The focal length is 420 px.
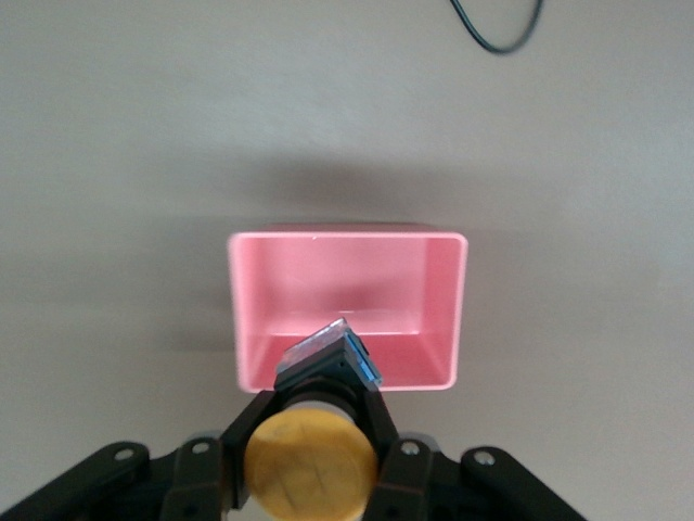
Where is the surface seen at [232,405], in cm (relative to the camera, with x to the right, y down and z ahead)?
(-10.0, 12.3, 35.8)

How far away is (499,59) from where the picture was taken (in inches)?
11.80

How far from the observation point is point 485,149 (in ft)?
1.03

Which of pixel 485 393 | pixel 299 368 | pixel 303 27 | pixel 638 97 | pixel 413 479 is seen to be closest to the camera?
pixel 413 479

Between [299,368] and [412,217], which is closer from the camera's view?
[299,368]

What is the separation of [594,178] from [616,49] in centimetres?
9.2

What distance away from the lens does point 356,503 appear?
0.12 metres

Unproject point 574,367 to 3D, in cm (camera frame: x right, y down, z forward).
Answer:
(19.8, 9.3, 36.8)

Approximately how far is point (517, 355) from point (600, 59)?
23.9 cm

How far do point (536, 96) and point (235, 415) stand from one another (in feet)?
1.15

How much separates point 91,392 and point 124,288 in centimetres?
9.9

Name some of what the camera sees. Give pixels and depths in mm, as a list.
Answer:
- yellow button (311,461): 118 mm

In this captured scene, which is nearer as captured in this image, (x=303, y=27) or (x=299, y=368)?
(x=299, y=368)

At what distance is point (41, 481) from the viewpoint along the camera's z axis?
0.37 m

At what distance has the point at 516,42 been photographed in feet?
0.98

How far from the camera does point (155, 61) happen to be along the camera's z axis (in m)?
0.29

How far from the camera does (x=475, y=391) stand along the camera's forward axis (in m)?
0.37

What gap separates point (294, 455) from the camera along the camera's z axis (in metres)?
0.12
